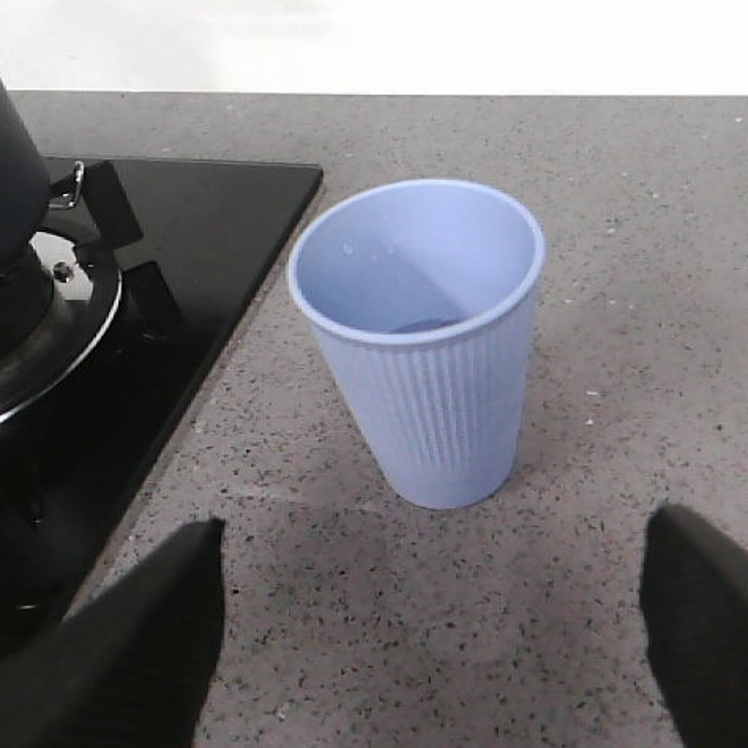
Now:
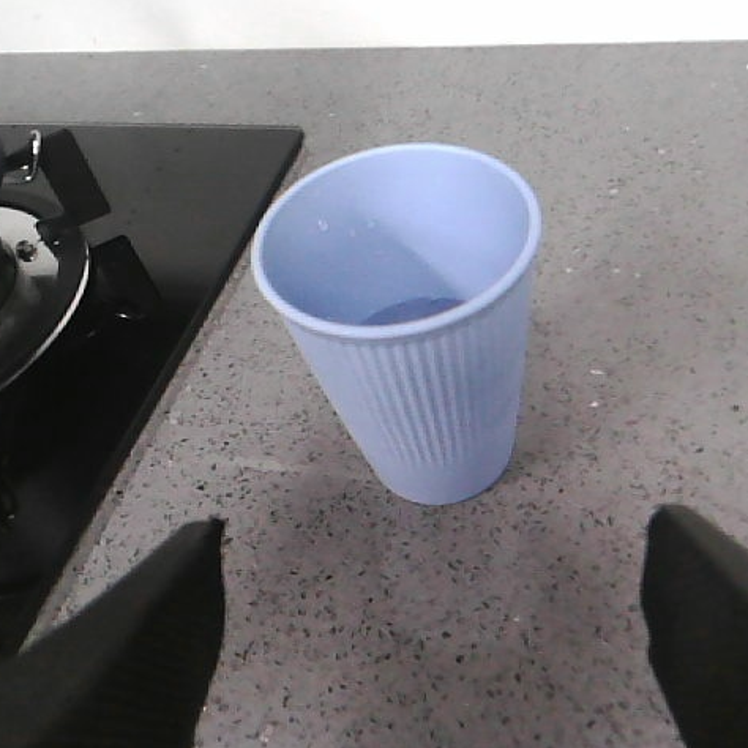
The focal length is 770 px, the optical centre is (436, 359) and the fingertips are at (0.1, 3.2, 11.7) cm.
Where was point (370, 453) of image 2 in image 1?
[383, 458]
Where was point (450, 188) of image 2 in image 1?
[464, 219]
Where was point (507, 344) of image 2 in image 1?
[512, 358]
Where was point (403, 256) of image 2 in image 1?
[418, 279]
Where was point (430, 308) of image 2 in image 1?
[442, 325]
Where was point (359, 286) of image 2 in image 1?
[379, 304]
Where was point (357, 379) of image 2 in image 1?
[378, 383]
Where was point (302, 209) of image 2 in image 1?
[331, 233]
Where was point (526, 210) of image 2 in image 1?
[532, 239]
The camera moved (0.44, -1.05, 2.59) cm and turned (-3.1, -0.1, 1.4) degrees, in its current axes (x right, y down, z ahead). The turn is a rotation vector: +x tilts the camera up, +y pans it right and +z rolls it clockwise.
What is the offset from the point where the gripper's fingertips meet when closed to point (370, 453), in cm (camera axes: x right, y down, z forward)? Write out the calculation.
Match in image 1: (383, 458)
Lens distortion: small
Corrected for the turn = (383, 458) rotated by (3.1, 0.1, -1.4) degrees = (387, 417)
Shift in y = 417 - 453 = -36 px
Pixels from centre = 417 - 359 = 58 px
Depth = (focal length × move down - pixels from centre × move ahead) / shift = (770 × (-1.05) - 58 × 2.59) / (-36) = (-808.5 - 150.22) / (-36) = -958.72 / (-36) = 26.6 cm
Right of the camera = (x - centre x) × depth / focal length = (370 - 436) × 26.6 / 770 = -2.3 cm
Down from the camera = (y - centre y) × depth / focal length = (453 - 359) × 26.6 / 770 = 3.2 cm
From the fingertips = (right, down, depth) - fingertips = (-2.3, 3.2, 26.6) - (0.1, 3.2, 11.7) = (-2.4, 0.0, 14.9) cm
Between the fingers? no
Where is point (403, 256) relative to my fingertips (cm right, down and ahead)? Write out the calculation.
Match in image 1: (418, 279)
Lens distortion: small
Corrected for the turn = (418, 279) rotated by (3.1, 0.1, -1.4) degrees = (417, 237)
Shift in y = 237 - 256 = -19 px
Pixels from centre = 237 - 359 = -122 px
Depth = (focal length × move down - pixels from centre × move ahead) / shift = (770 × (-1.05) - (-122) × 2.59) / (-19) = (-808.5 - (-315.98)) / (-19) = -492.52 / (-19) = 25.9 cm
Right of the camera = (x - centre x) × depth / focal length = (403 - 436) × 25.9 / 770 = -1.1 cm
Down from the camera = (y - centre y) × depth / focal length = (256 - 359) × 25.9 / 770 = -3.5 cm
From the fingertips = (right, down, depth) - fingertips = (-1.1, -3.5, 25.9) - (0.1, 3.2, 11.7) = (-1.2, -6.7, 14.2) cm
Between the fingers? no
